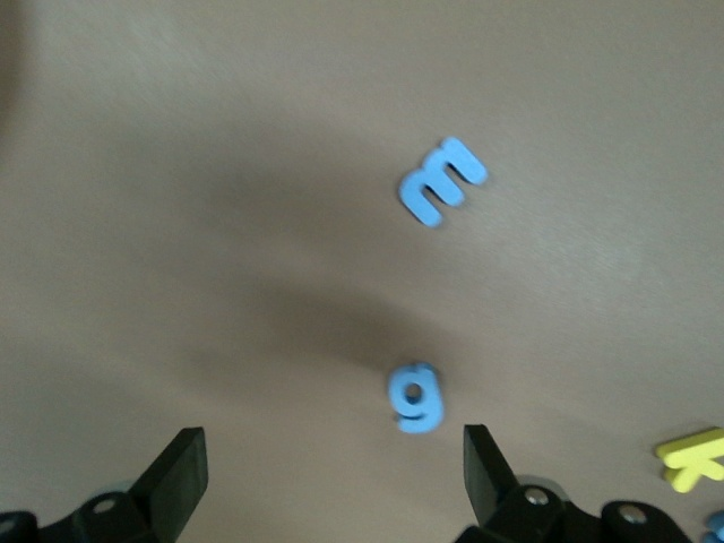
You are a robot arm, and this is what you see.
### Now determine: point (390,149) or point (175,397), which is farther from the camera?
point (175,397)

### Now determine: point (277,325) or point (169,479), which is farther from the camera?
point (277,325)

### Tell me the distance from the camera to point (36,76). Give it in cm.
21.1 cm

### What depth does the camera see point (199,201) at, in cm?
21.5 cm

